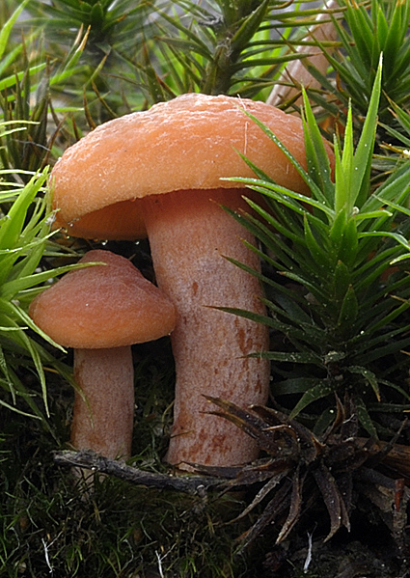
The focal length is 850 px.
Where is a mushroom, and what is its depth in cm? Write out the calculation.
Location: (190, 241)
Edge pixels: (164, 102), (231, 464)
Apparent size = √((231 − 164)² + (464 − 102)²) = 368 px
True size ≈ 3.7 cm
Depth = focal length × true size ÷ apparent size = 850 × 3.7 ÷ 368 = 8.5 cm
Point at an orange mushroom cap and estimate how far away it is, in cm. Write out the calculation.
Location: (169, 159)
Edge pixels: (55, 194), (300, 121)
Apparent size = √((300 − 55)² + (194 − 121)²) = 256 px
True size ≈ 2.4 cm
Depth = focal length × true size ÷ apparent size = 850 × 2.4 ÷ 256 = 8.0 cm
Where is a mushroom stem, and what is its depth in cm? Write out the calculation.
Location: (206, 326)
Edge pixels: (197, 191), (222, 463)
Apparent size = √((222 − 197)² + (463 − 191)²) = 273 px
True size ≈ 2.8 cm
Depth = focal length × true size ÷ apparent size = 850 × 2.8 ÷ 273 = 8.7 cm
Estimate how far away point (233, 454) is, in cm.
8.5
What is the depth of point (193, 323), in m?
0.09
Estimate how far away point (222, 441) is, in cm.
8.5
